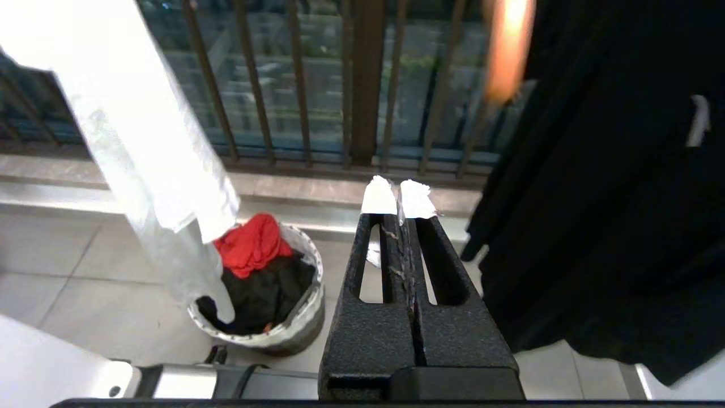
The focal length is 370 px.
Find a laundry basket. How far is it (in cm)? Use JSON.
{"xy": [290, 336], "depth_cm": 99.8}
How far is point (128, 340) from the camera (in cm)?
125.5
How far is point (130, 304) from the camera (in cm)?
133.1
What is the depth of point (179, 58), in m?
1.052
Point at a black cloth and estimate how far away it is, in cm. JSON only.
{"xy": [265, 295], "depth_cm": 98.7}
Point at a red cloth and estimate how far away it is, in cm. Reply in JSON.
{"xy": [252, 244], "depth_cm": 100.8}
